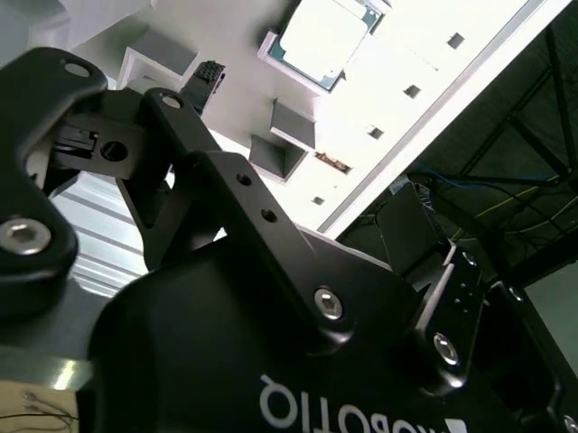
Query: What's the camera's distance to pixel column 292, row 32, in m?
Result: 0.22 meters
Query: Need depth of pixel column 528, row 95 from the camera. Answer in m.
Result: 1.04 meters
Query: Is pixel column 286, row 157 nearer to the point the photo was taken from than pixel column 504, row 124? Yes or no?
Result: Yes
Query: Hey, which is nearer the camera, pixel column 361, row 89 or pixel column 78, row 35?
Result: Pixel column 78, row 35
Query: How far does pixel column 45, row 109 lie from the point of view of this shot, in m?
Result: 0.08 meters
